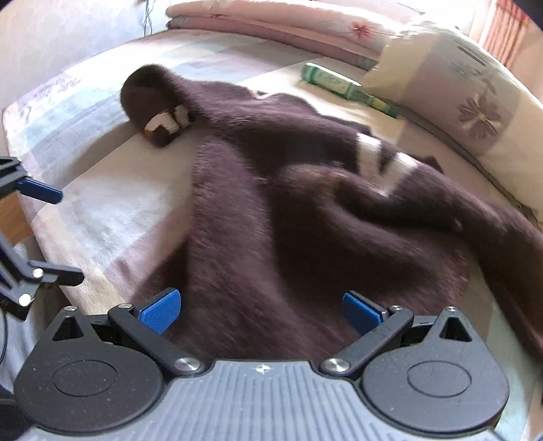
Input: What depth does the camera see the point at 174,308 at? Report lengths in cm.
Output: It's 12.0 centimeters away.
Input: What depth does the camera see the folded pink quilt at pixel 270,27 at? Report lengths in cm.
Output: It's 69.3 centimeters away.
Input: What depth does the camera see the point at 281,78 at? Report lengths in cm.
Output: It's 50.8 centimeters away.
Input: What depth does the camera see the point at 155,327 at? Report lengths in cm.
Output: It's 10.0 centimeters away.
